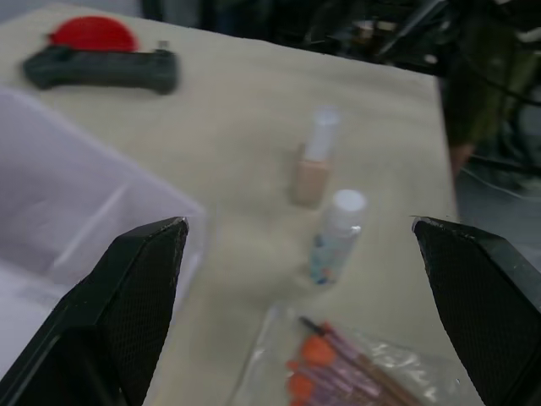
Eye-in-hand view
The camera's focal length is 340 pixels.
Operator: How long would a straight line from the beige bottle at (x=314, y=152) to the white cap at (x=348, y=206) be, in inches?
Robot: 3.9
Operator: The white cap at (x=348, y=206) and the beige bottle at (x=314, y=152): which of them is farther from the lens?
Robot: beige bottle
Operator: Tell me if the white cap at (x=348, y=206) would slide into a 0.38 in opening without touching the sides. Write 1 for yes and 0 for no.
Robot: 0
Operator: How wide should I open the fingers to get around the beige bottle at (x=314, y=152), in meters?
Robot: 0.030
